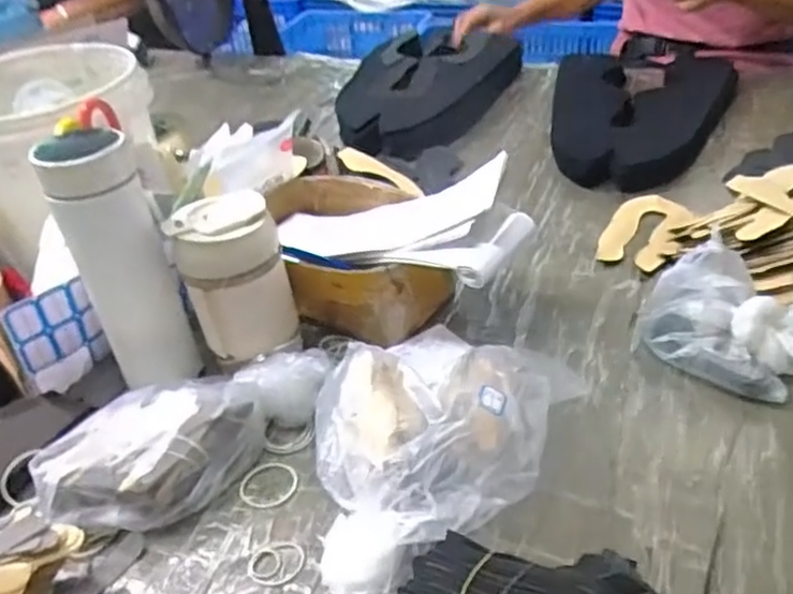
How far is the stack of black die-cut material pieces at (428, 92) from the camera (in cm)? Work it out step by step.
Edges: (338, 123), (522, 50)
Actual span: about 29.5 cm
Span in the image = sqrt((522 - 338)^2 + (123 - 50)^2) = 198 px
Focal length: about 720 px
Depth = focal length * actual span / span in the image = 720 * 29.5 / 198 = 107.3 cm
